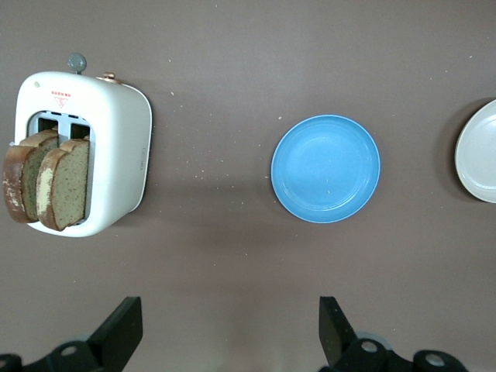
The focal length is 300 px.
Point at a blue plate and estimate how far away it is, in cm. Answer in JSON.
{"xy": [326, 162], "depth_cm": 55.8}
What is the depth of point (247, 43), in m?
0.52
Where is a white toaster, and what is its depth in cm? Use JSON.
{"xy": [101, 108], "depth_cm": 38.3}
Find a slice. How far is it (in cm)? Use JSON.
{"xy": [63, 176], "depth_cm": 35.0}
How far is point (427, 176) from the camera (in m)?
0.57
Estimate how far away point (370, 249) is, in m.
0.60
